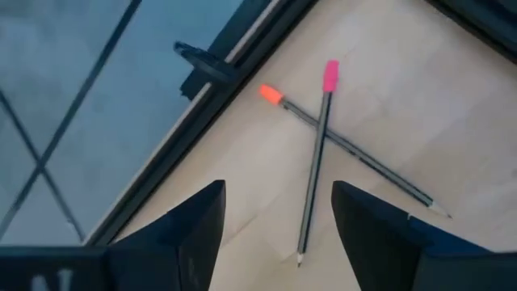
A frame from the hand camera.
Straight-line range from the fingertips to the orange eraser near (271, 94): 14.7 centimeters.
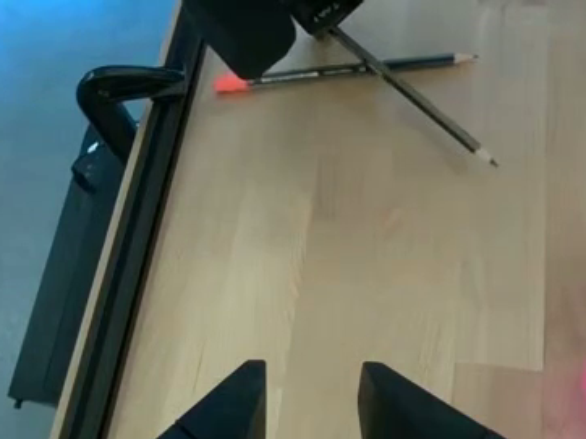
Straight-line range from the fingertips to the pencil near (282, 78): 31.6 centimeters.
